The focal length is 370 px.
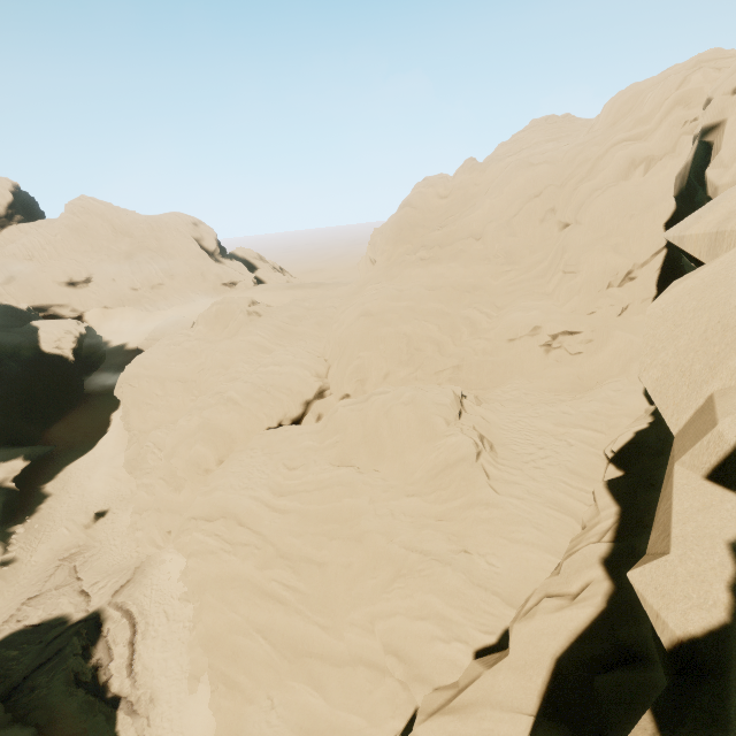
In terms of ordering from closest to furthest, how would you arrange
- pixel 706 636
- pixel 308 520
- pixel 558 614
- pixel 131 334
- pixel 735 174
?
pixel 706 636, pixel 558 614, pixel 735 174, pixel 308 520, pixel 131 334

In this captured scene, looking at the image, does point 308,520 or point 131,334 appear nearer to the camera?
point 308,520

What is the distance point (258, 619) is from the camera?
16812 millimetres

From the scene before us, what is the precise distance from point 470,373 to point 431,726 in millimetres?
18585

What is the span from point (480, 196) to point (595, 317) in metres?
13.1

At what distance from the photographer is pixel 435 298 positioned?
24562mm

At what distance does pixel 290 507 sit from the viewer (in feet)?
61.5

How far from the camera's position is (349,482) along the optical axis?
17641 mm

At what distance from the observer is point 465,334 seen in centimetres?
2314

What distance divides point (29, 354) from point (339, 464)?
51.4 m

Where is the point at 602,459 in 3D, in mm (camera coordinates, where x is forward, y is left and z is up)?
(15320, -9743, -3806)

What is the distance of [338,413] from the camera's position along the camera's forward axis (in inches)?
793

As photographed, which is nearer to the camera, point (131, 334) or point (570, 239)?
point (570, 239)

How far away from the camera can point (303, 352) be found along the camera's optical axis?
29.8 metres

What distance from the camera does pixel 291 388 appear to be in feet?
84.7

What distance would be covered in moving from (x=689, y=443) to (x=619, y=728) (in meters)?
3.83

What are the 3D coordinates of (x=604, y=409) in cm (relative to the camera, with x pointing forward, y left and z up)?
(1712, -1100, -195)

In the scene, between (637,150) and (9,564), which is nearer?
(637,150)

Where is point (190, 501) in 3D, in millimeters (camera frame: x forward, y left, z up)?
(29594, 14288, -10774)

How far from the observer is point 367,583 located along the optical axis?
47.4ft

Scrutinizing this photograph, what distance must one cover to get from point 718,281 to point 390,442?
15.7 meters

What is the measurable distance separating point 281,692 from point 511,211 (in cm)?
2854

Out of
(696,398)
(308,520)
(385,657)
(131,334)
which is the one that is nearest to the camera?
(696,398)
